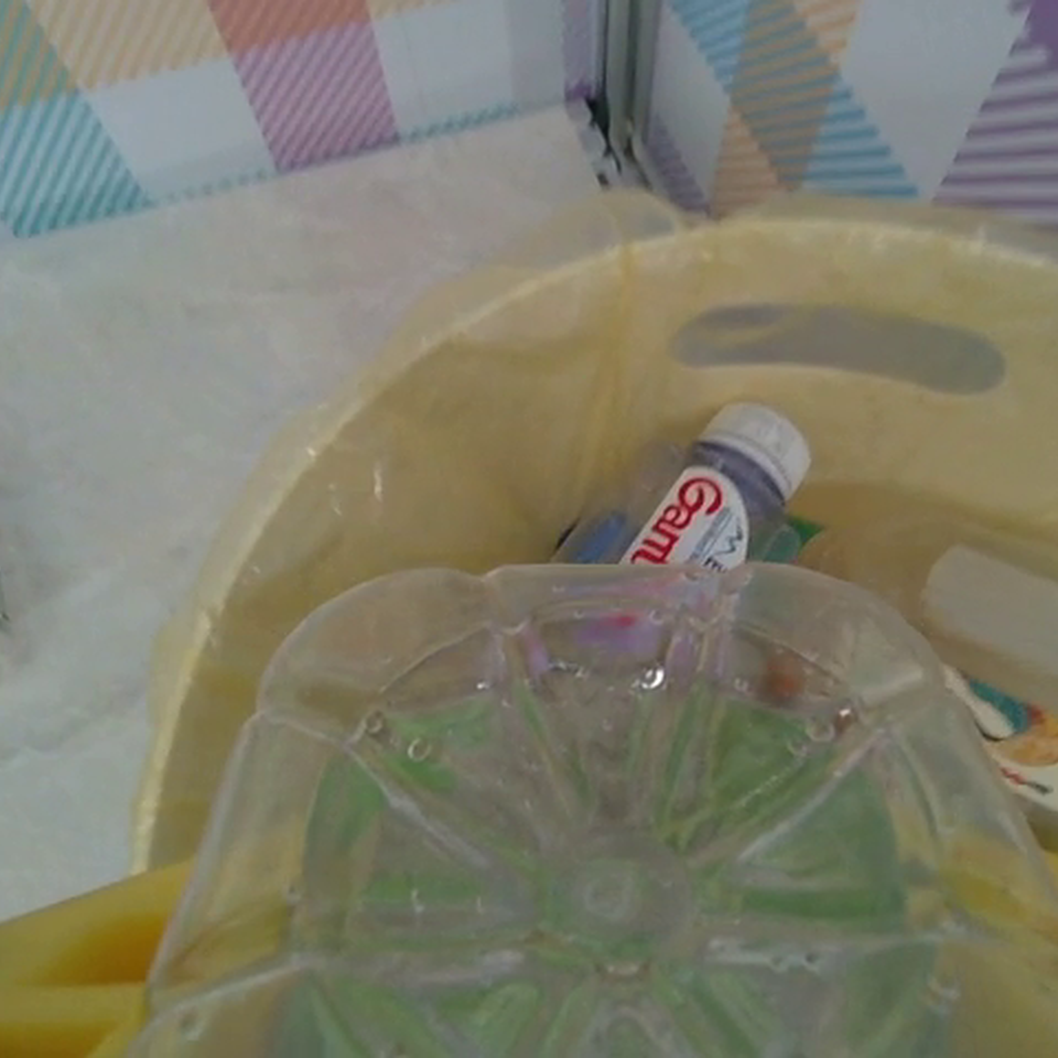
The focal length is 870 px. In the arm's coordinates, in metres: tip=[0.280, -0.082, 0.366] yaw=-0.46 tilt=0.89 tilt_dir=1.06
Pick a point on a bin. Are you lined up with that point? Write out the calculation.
Bin: at (847, 234)
Spot straight below the gripper: (563, 909)
Error right in the image ≈ 0.060 m
Error up in the image ≈ 0.134 m
Image right, in the arm's axes = (cos(yaw), sin(yaw)) = (cos(-0.46), sin(-0.46)) = (0.896, -0.444)
Image up, in the arm's axes = (-sin(yaw), cos(yaw)) = (0.444, 0.896)
Move = error right * image right + error up * image up = 0.060 * (0.896, -0.444) + 0.134 * (0.444, 0.896) = (0.113, 0.093) m
New position = tip + move = (0.280, -0.082) + (0.113, 0.093) = (0.393, 0.011) m
Length of the move = sqrt(0.113^2 + 0.093^2) = 0.146 m
Lined up (within 0.02 m)? 0.146 >= 0.02, so no
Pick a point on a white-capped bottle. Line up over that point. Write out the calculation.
White-capped bottle: at (721, 503)
Spot straight below the gripper: (563, 909)
Error right in the image ≈ 0.037 m
Error up in the image ≈ 0.093 m
Image right, in the arm's axes = (cos(yaw), sin(yaw)) = (cos(-0.46), sin(-0.46)) = (0.896, -0.444)
Image up, in the arm's axes = (-sin(yaw), cos(yaw)) = (0.444, 0.896)
Move = error right * image right + error up * image up = 0.037 * (0.896, -0.444) + 0.093 * (0.444, 0.896) = (0.074, 0.067) m
New position = tip + move = (0.280, -0.082) + (0.074, 0.067) = (0.354, -0.015) m
Length of the move = sqrt(0.074^2 + 0.067^2) = 0.100 m
Lined up before the move (within 0.02 m)? 0.100 >= 0.02, so no
